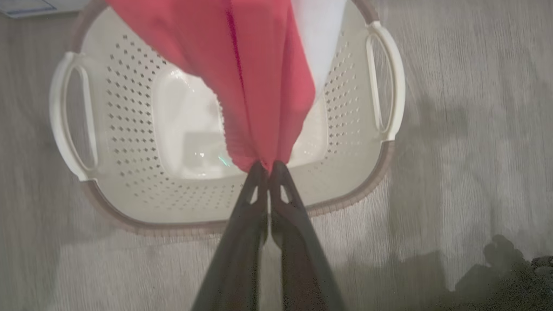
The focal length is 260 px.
1. How far is the spot at x=479, y=5 from where the picture was taken?
Its depth is about 492 mm.
2. How far is the spot at x=484, y=32 from where the picture was taken?
Its depth is about 494 mm.
3. How far is the spot at x=0, y=13 from where the picture was taken?
Its depth is about 364 mm.
4. How far is the spot at x=337, y=267 from where the picture was taken?
Its depth is about 451 mm.
5. How far is the spot at x=79, y=264 from where the picture was taken?
Its depth is about 390 mm.
6. How far is the spot at x=192, y=141 from where the picture was taken?
Its depth is about 399 mm.
7. From this vantage point, how far off is the spot at x=422, y=35?
472 mm or so.
